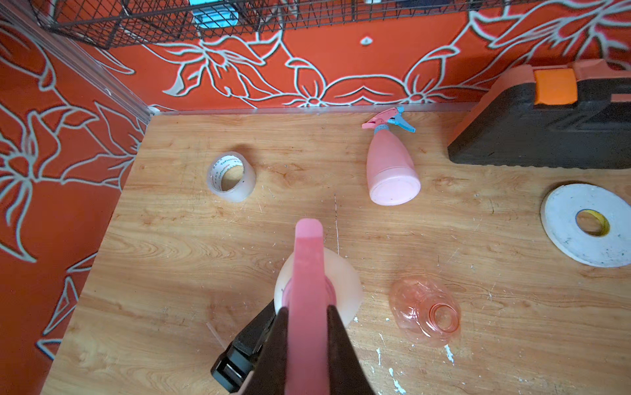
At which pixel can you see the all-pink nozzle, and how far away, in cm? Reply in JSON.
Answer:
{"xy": [308, 260], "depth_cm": 9.6}

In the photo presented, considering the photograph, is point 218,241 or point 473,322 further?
point 218,241

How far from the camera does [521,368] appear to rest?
31.4cm

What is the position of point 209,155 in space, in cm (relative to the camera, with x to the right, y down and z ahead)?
(-24.5, -8.4, 54.4)

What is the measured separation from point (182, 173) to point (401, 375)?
581 mm

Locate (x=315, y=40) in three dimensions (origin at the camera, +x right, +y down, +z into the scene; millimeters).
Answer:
(12, -262, 408)

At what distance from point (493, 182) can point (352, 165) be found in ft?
0.84

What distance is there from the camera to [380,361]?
1.138 feet

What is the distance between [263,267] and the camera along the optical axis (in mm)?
430

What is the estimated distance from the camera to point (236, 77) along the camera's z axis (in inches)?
19.96

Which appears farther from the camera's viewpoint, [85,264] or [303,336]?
[85,264]

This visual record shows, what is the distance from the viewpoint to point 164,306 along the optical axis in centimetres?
44.2

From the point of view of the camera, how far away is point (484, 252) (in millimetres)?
369

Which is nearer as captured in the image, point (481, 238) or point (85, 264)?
point (481, 238)

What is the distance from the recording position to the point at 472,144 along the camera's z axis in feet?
1.12

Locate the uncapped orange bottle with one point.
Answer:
(423, 307)

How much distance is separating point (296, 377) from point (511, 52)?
0.55 metres

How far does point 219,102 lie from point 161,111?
0.664ft

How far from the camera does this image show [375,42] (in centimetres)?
39.5
